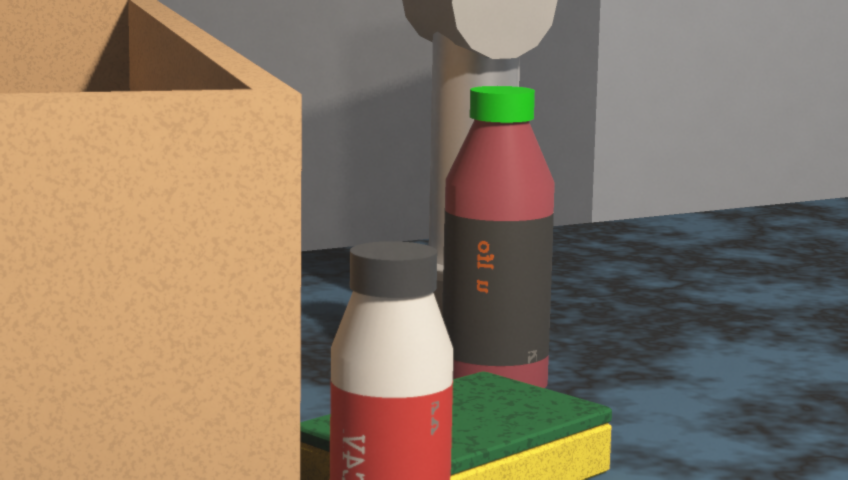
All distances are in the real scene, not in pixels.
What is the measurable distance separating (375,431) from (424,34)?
383mm

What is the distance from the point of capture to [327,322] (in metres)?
0.957

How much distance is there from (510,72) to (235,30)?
9.928ft

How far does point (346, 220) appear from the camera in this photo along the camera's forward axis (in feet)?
12.518

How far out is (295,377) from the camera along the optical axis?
59.9 centimetres

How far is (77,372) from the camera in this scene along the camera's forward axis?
57.8 cm

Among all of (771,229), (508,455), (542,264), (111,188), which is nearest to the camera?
(111,188)

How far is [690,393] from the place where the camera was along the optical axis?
84.2cm

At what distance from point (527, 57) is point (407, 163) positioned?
1.450 meters

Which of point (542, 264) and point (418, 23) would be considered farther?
point (418, 23)

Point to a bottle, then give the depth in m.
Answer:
(391, 370), 0.598 m

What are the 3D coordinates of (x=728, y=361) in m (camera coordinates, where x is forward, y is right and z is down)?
(0.897, 0.154, 0.061)

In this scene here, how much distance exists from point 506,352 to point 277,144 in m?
0.274

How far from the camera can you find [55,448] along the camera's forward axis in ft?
1.908

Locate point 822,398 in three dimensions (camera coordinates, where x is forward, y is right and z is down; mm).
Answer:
(838, 188, 75)

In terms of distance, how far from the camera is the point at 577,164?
7.183ft

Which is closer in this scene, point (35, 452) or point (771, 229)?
point (35, 452)

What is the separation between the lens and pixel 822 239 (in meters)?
1.193
